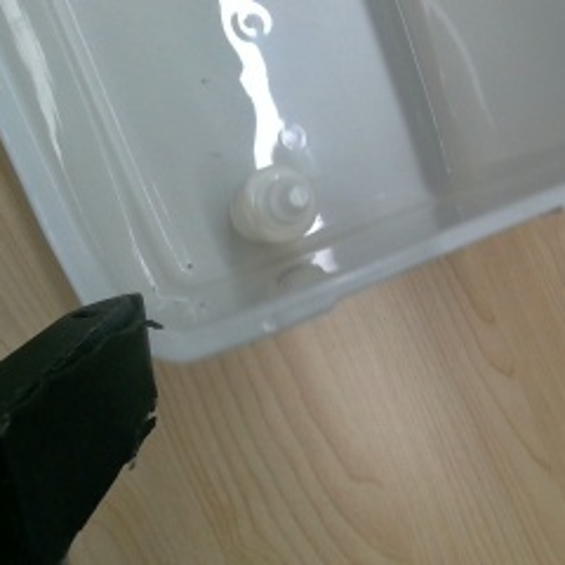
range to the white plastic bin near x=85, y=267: 11 cm
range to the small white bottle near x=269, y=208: 24 cm
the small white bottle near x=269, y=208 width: 4 cm
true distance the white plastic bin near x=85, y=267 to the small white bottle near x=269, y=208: 13 cm
